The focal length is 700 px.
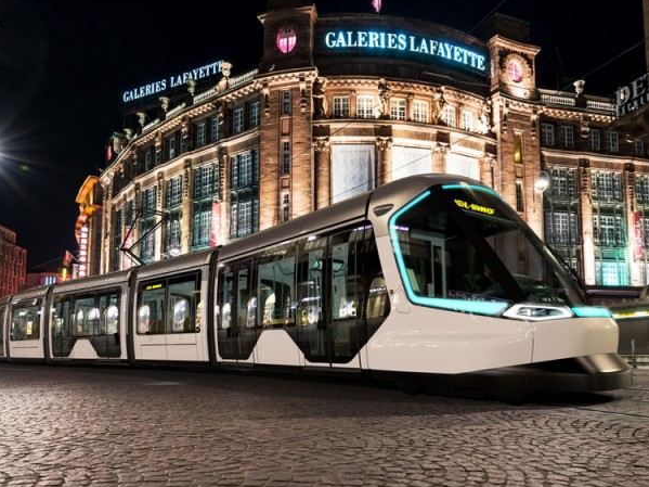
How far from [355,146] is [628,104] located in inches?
1065

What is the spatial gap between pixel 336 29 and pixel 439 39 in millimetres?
7007

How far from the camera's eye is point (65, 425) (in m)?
6.76

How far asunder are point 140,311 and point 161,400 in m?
9.32

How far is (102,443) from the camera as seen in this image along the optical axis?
5.59 meters

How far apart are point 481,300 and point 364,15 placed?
39.9 metres

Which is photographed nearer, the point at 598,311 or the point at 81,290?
the point at 598,311

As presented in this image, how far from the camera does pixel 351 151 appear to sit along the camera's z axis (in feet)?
142

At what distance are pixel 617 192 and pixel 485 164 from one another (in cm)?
1127

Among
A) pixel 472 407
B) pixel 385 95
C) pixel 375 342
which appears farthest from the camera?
pixel 385 95

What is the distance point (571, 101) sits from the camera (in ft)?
163

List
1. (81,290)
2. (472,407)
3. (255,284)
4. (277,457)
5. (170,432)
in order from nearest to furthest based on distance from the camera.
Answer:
(277,457), (170,432), (472,407), (255,284), (81,290)

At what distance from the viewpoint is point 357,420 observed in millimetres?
6665

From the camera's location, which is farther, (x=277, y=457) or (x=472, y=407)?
(x=472, y=407)

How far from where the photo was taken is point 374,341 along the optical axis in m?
9.46

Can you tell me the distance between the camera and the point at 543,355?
25.2ft

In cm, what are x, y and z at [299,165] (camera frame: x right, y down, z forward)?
(-148, -476, 4269)

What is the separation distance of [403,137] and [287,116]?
288 inches

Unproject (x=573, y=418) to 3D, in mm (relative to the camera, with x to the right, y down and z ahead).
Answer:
(2371, 1664, 6477)

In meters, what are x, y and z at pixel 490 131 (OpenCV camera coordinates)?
(11.21, -7.57, 46.23)

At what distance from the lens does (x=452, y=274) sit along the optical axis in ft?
28.1

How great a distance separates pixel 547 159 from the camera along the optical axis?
4748cm
